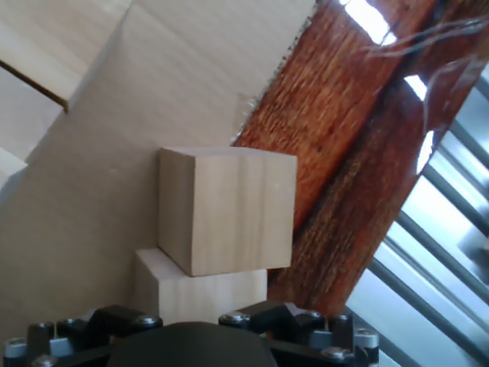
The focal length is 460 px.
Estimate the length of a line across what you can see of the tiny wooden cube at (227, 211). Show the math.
Physical size: about 7.7 cm
Edge pixels: (159, 211), (293, 211)
Size in the image = 293 - 159 = 134 px
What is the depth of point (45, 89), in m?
0.201
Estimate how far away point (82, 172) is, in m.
0.266
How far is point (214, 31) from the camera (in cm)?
28.2
